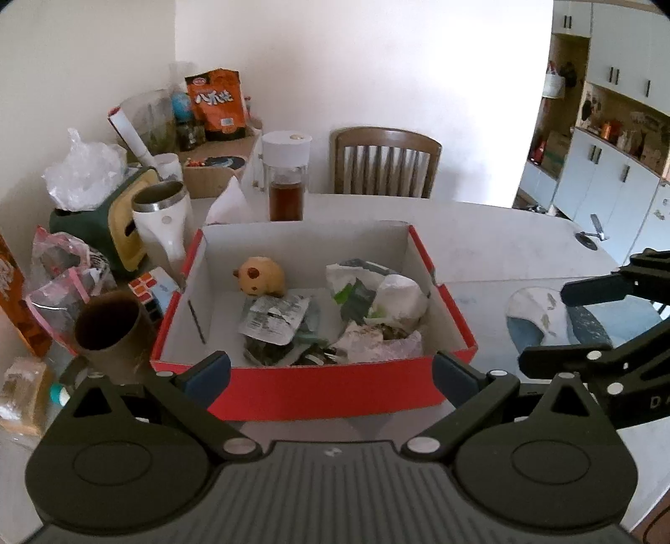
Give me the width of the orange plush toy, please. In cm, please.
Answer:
Around 4.6 centimetres.
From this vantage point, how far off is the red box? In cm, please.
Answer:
Around 34.6 centimetres.
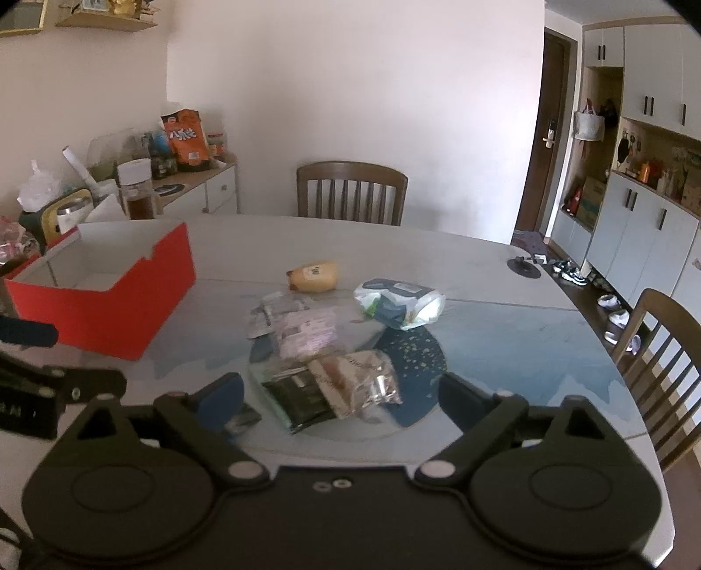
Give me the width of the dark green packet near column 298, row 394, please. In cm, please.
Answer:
Around 4.2 centimetres.
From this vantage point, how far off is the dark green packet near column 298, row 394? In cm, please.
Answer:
Around 30.3 centimetres.
